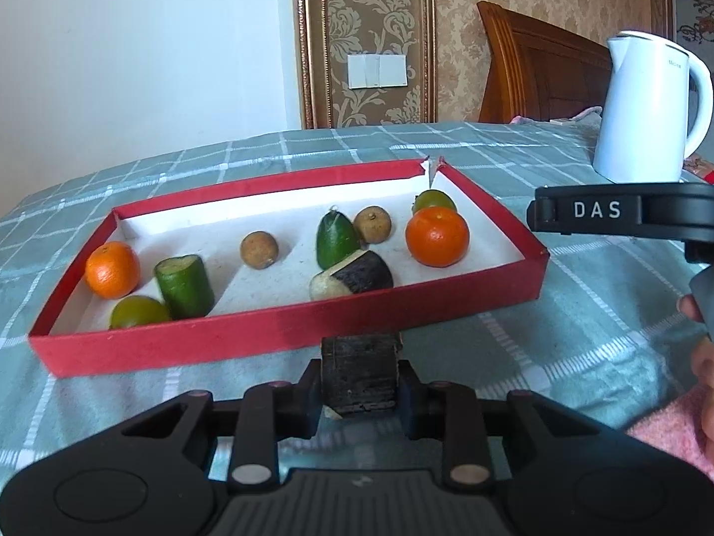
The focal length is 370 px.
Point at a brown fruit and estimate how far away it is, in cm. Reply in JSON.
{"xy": [259, 248], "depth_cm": 24.1}
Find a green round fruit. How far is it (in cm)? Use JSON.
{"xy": [136, 309], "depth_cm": 17.1}
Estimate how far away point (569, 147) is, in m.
0.576
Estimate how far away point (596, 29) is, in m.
1.252
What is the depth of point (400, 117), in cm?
94.0
